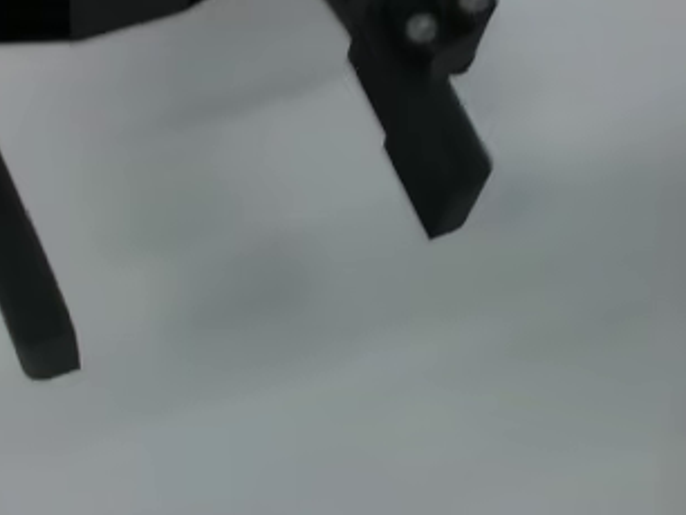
- the spot at pixel <223, 334> depth value (cm): 31.9
- measured depth of the spot at pixel <581, 21> (cm): 35.7
- spatial distance the spot at pixel <534, 3> to the spot at pixel <223, 334> (cm): 12.6
- the spot at pixel <440, 16> depth (from camera) (cm): 21.3
- the spot at pixel <534, 3> distance from viewpoint (cm): 36.5
- camera range to the spot at pixel <350, 238> (cm): 33.0
- the spot at pixel <543, 238> depth (from camera) (cm): 31.7
- the spot at pixel <485, 336> distance from viewpoint (cm): 30.4
